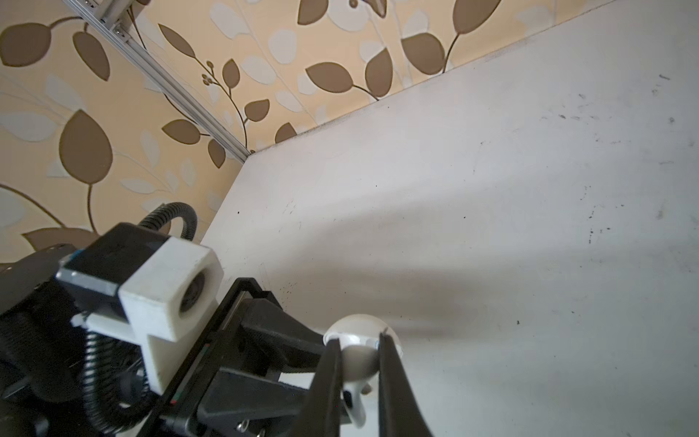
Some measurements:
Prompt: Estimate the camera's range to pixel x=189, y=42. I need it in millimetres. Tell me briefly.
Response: Estimated at 595 millimetres.

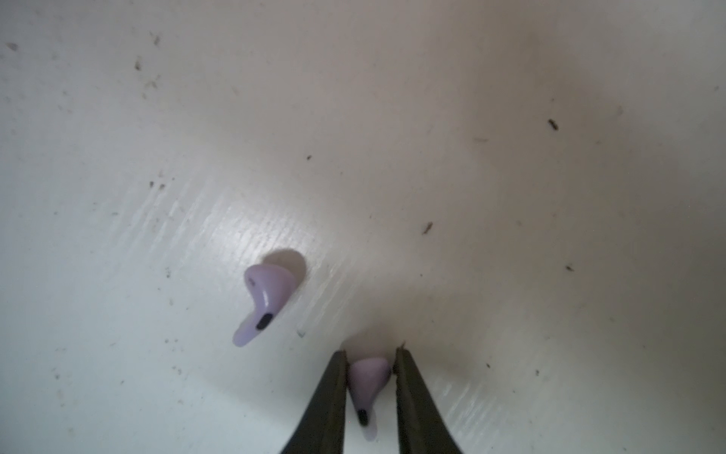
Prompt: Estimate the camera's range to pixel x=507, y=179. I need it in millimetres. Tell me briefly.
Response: Estimated at 89 millimetres.

